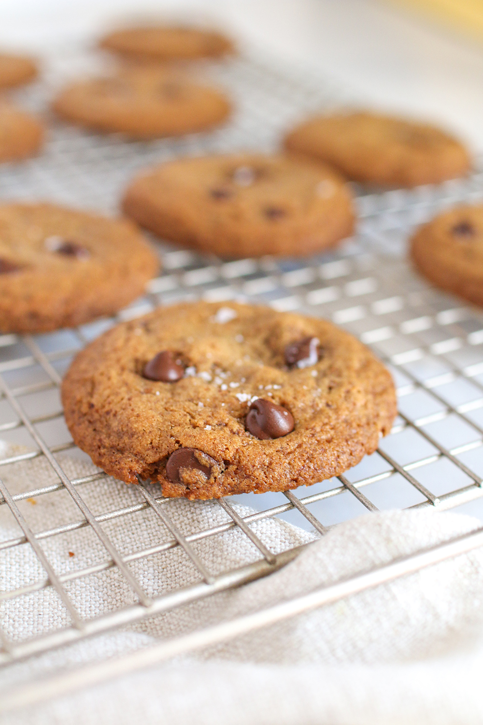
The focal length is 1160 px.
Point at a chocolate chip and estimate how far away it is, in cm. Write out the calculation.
Position in the image: (268, 420)
Edge pixels: (247, 414), (293, 426)
Apparent span = √((293 − 247)² + (426 − 414)²) = 48 px
Actual span ≈ 1.0 cm
Distance = focal length × actual span ÷ apparent span = 1160 × 1.0 ÷ 48 = 24.2 cm
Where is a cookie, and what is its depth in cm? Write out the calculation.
Position in the image: (227, 401)
Edge pixels: (64, 398), (394, 401)
Apparent span = √((394 − 64)² + (401 − 398)²) = 330 px
Actual span ≈ 7.5 cm
Distance = focal length × actual span ÷ apparent span = 1160 × 7.5 ÷ 330 = 26.4 cm
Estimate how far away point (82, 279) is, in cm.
31.2
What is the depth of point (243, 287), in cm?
34.4
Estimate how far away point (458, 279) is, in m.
0.333
